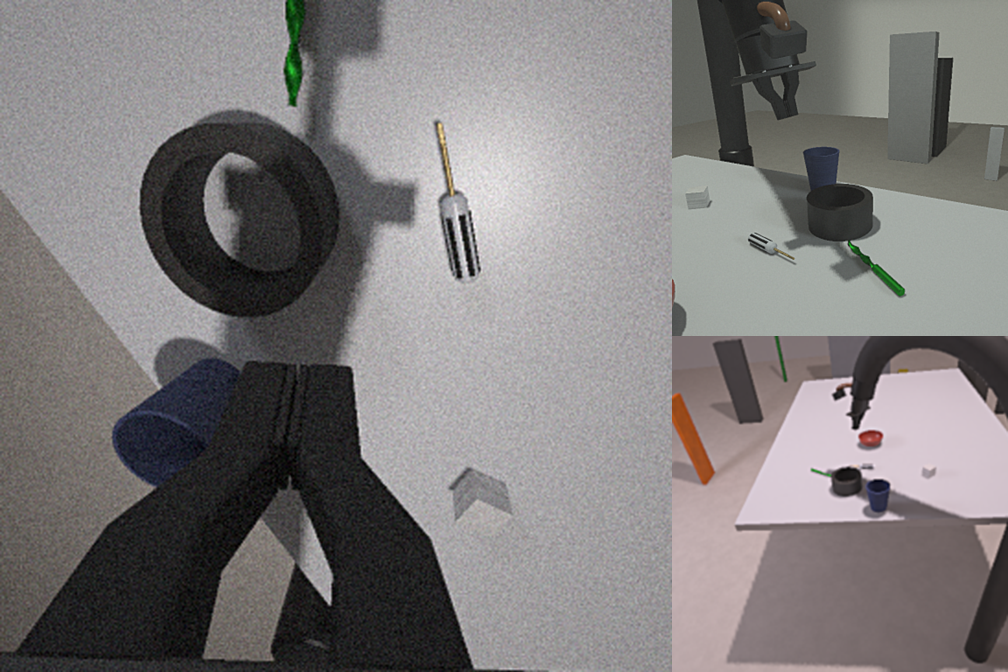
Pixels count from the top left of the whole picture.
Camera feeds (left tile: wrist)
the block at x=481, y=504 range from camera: 29.4cm
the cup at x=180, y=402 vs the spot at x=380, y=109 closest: the spot at x=380, y=109
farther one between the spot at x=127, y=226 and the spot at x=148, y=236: the spot at x=127, y=226
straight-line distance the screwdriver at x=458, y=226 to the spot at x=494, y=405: 13.9cm
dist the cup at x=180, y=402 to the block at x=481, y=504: 22.5cm
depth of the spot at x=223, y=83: 22.7cm
